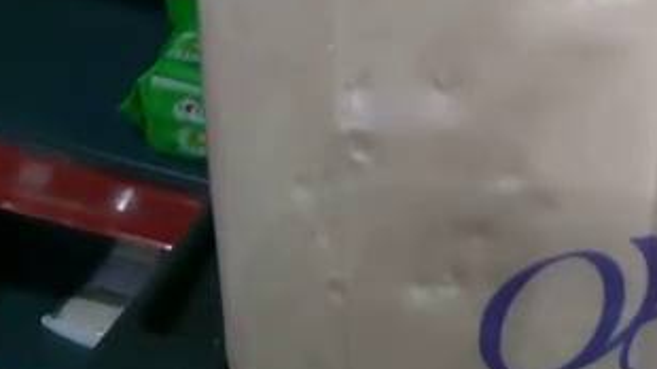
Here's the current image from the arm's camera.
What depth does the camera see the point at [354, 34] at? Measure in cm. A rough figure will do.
6 cm

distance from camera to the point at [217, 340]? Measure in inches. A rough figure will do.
3 in

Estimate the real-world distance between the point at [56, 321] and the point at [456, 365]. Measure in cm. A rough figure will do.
78 cm

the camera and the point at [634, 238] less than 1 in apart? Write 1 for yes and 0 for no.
0

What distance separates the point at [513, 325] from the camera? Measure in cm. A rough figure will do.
7 cm

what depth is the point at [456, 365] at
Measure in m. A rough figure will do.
0.07 m

